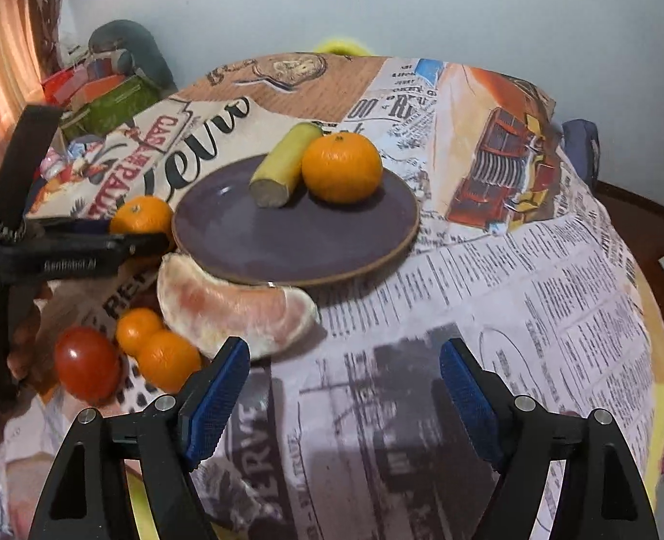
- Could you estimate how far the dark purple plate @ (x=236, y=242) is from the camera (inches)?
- 8.4 in.
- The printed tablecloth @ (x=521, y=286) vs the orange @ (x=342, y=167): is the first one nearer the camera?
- Yes.
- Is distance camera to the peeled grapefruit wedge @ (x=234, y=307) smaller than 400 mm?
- Yes.
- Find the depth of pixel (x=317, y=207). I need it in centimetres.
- 24.1 cm.
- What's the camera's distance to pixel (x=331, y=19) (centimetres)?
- 87.9 cm.
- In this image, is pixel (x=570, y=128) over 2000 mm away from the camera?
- No.
